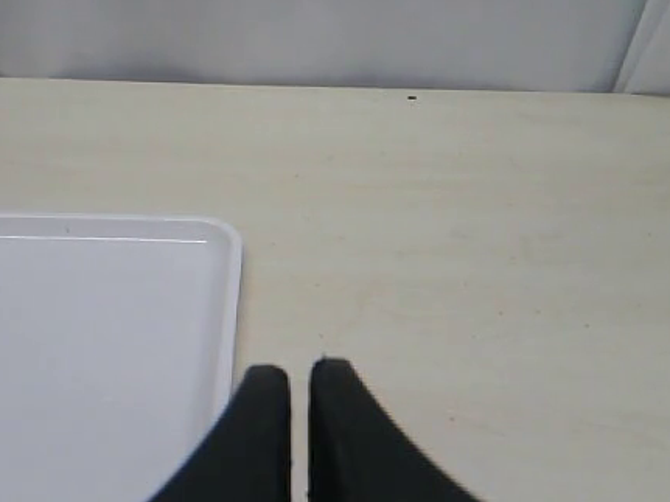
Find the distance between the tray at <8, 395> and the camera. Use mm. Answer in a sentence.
The tray at <8, 395> sits 374 mm from the camera.

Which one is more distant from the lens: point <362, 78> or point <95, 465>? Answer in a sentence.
Of the two, point <362, 78> and point <95, 465>, the farther is point <362, 78>.

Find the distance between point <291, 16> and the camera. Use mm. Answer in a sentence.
From where the picture was taken, point <291, 16> is about 692 mm away.

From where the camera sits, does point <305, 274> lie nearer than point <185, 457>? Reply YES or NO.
NO

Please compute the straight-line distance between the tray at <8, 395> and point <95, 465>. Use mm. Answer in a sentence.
A straight line from the tray at <8, 395> to point <95, 465> would be 68 mm long.

